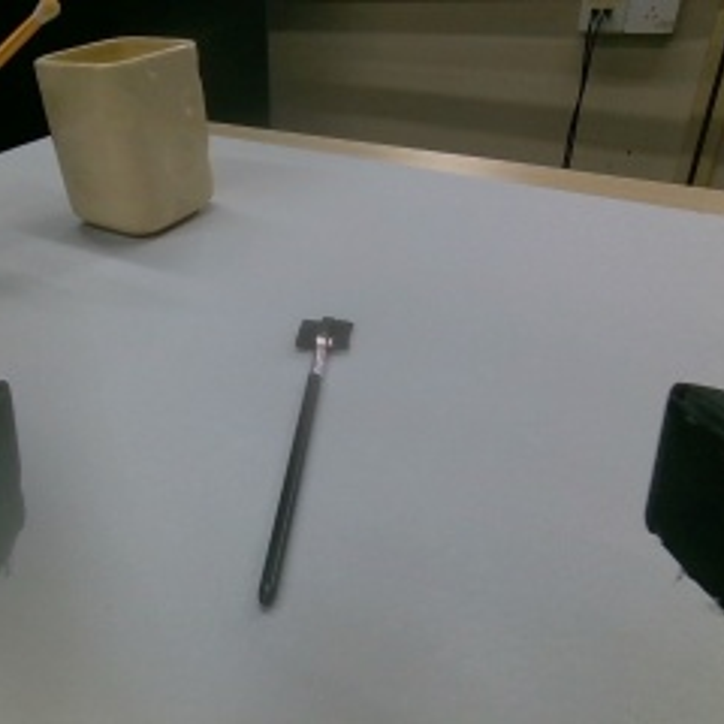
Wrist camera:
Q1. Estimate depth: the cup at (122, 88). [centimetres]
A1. Approximately 38.1 cm.

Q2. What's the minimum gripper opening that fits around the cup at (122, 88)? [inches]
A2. It's about 3.8 in across.

